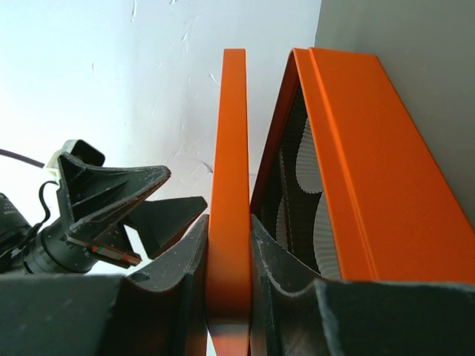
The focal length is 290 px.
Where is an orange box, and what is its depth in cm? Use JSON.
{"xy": [371, 162], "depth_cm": 13.6}
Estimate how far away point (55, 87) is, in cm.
43.8
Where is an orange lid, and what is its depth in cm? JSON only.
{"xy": [228, 133], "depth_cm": 14.2}
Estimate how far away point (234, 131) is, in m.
0.142
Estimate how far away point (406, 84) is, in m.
0.171
